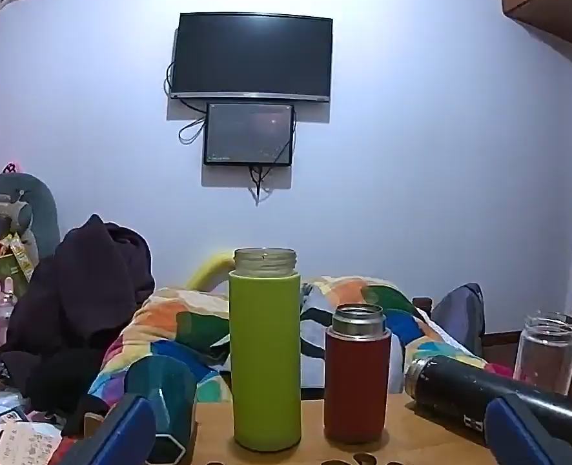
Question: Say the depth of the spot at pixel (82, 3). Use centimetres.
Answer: Somewhere near 169.1 centimetres.

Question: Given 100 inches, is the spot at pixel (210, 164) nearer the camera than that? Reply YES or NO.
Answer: YES

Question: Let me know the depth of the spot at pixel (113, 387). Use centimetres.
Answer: Somewhere near 60.4 centimetres.

